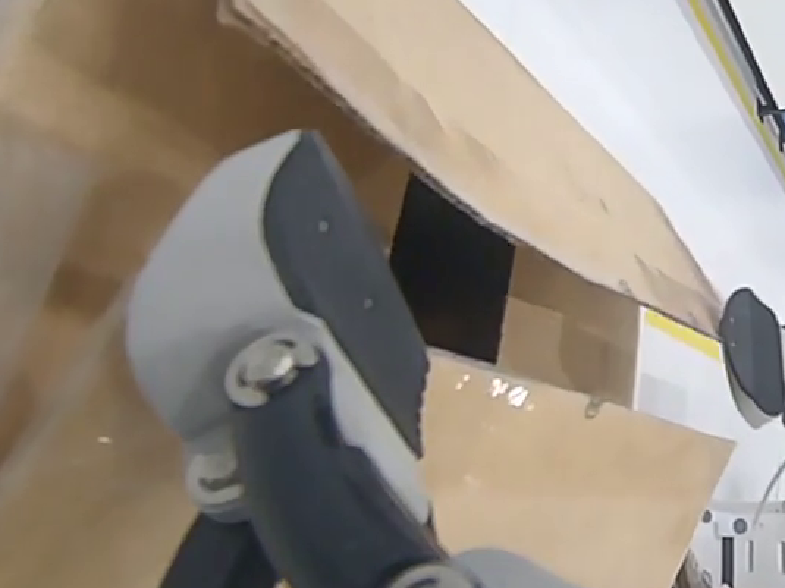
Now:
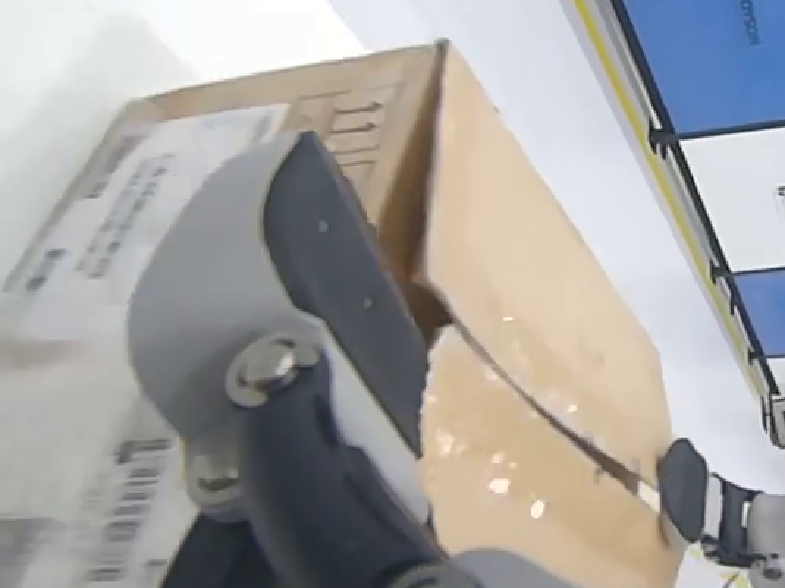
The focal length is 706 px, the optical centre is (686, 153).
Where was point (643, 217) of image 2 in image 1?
[682, 58]
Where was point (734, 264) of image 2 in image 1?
[781, 101]
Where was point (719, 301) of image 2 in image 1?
[768, 139]
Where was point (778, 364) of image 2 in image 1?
out of view
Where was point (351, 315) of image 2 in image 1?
on the gripper
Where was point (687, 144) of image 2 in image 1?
out of view
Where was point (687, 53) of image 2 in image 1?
out of view
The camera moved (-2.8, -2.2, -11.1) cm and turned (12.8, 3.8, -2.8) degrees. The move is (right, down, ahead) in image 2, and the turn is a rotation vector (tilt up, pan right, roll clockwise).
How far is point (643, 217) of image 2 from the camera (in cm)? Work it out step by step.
In image 1: (682, 58)
Lens distortion: small
Without the rotation = (682, 58) rotated by (-12.8, -3.8, 2.8) degrees = (636, 215)
Shift in x = 636 - 643 = -7 px, too small to triangulate
Depth by eye ≈ 344.7 cm
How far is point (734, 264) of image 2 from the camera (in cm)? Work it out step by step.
In image 1: (781, 101)
Lens distortion: small
Without the rotation = (781, 101) rotated by (-12.8, -3.8, 2.8) degrees = (733, 263)
Shift in x = 733 - 734 = -1 px, too small to triangulate
Depth by eye ≈ 468.4 cm
